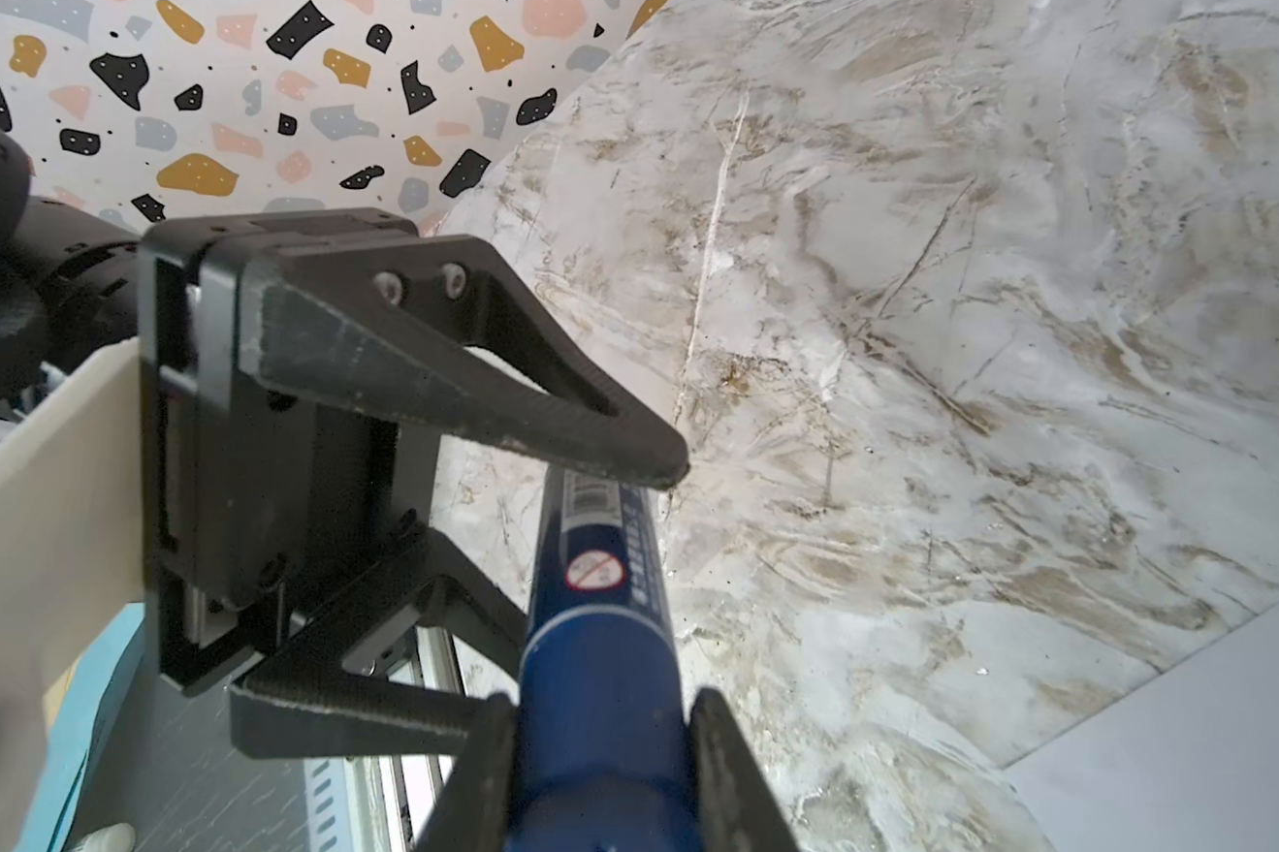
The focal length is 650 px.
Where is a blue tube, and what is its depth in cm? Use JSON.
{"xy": [601, 848], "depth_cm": 8.0}
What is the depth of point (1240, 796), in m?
0.229
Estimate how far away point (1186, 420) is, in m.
0.277
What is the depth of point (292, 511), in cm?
13.9
